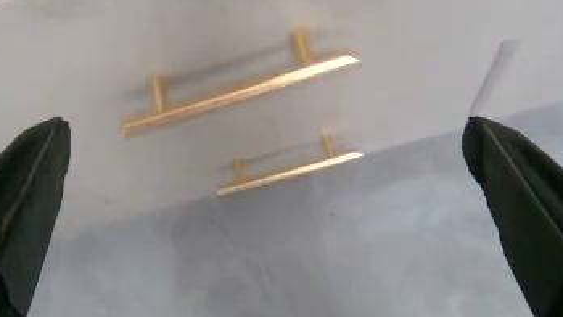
| camera depth of point column 393, row 12 (centimeters) | 40.9 |
| camera depth of point column 209, row 274 (centimeters) | 79.8 |
| camera depth of point column 105, row 247 (centimeters) | 84.7 |
| camera depth of point column 287, row 36 (centimeters) | 39.8 |
| camera depth of point column 277, row 12 (centimeters) | 36.7 |
| camera depth of point column 266, row 31 (centimeters) | 38.5 |
